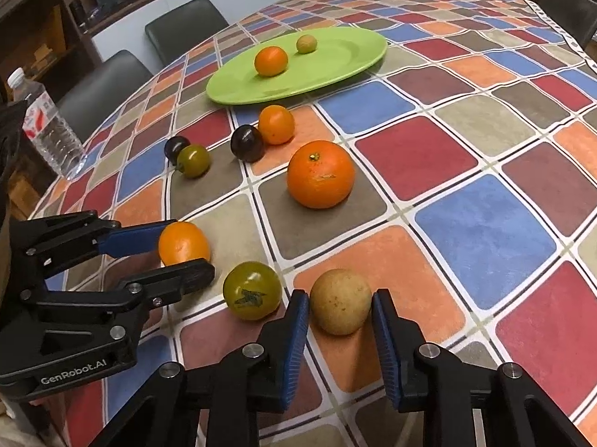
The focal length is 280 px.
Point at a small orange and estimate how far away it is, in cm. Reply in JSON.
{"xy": [270, 61], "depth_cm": 27.4}
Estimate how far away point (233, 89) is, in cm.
27.8
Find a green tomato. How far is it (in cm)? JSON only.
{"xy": [252, 290], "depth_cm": 12.0}
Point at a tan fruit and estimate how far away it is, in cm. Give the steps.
Location: (341, 302)
Opposite edges: (340, 268), (340, 337)
Apparent span = 337 - 268 = 69 px
True span: about 3.0 cm
Depth = focal length * true span / apparent span = 280 * 3.0 / 69 = 12.2 cm
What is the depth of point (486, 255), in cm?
13.4
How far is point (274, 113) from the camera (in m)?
0.20
